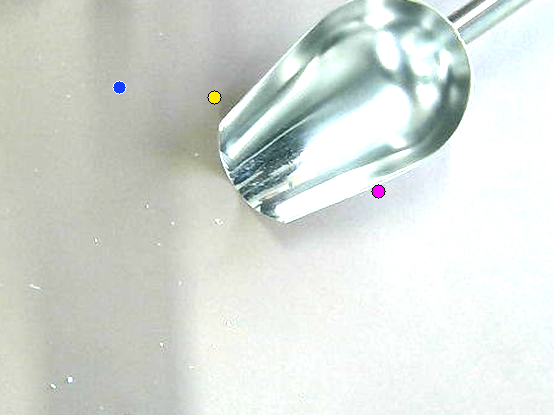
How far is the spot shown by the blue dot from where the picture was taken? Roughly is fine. 0.34 m
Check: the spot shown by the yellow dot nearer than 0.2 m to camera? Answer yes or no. no
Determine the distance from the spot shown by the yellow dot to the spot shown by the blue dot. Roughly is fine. 0.06 m
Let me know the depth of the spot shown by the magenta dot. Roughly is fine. 0.35 m
